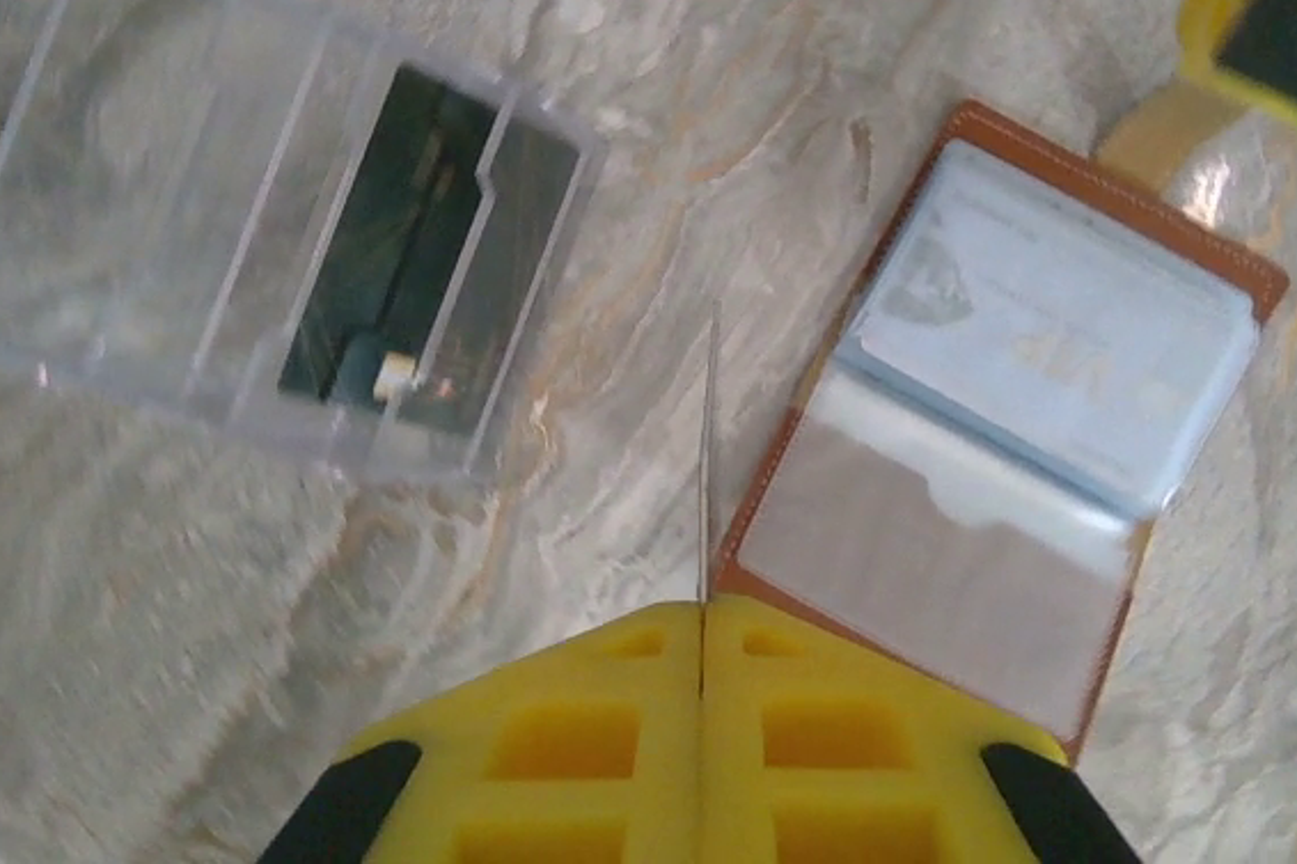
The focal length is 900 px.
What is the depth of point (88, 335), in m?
0.261
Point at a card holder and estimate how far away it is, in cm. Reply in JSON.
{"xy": [908, 530], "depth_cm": 23.4}
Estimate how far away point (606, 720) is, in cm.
7.0
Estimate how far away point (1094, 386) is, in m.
0.237
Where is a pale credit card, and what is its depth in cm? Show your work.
Location: (1020, 312)
Opposite edges: (894, 246), (1215, 419)
Apparent size = sqrt((1215 - 894)^2 + (419 - 246)^2) = 365 px
Real size ≈ 9.6 cm
Depth = focal length * real size / apparent size = 900 * 9.6 / 365 = 23.7 cm
